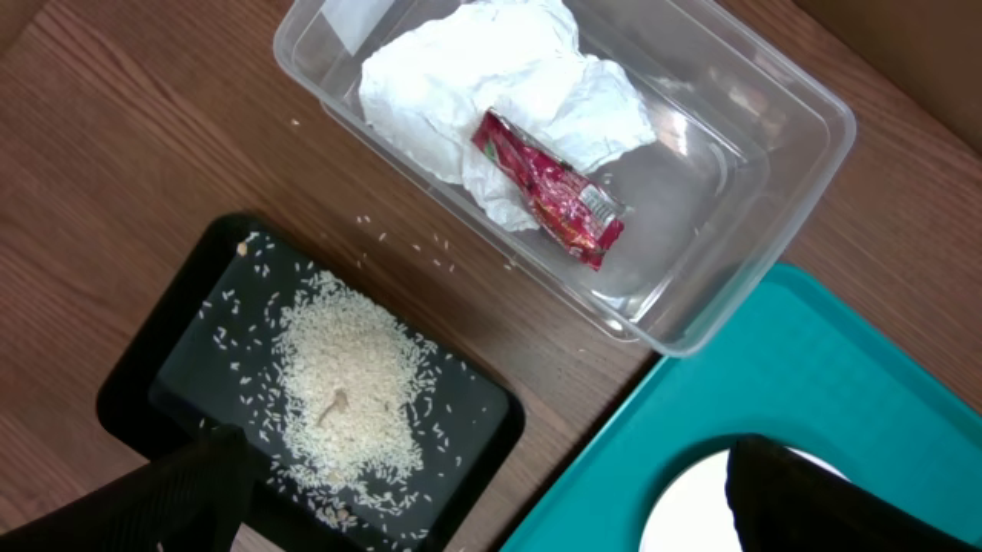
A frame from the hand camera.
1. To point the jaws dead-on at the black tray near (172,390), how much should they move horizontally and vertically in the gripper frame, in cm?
25.6cm to the left, 18.0cm down
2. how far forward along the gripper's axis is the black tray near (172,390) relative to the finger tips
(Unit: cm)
24.2cm
